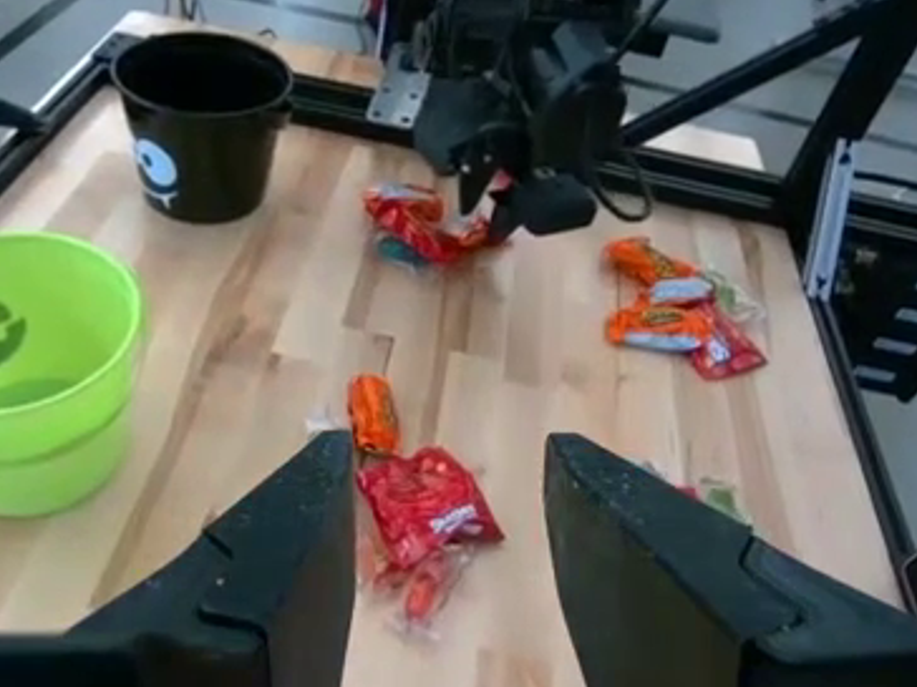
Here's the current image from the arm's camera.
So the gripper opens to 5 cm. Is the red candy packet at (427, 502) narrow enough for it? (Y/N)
N
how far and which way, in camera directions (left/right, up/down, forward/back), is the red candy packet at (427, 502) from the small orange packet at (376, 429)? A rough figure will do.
3 cm right; 4 cm down; 4 cm back
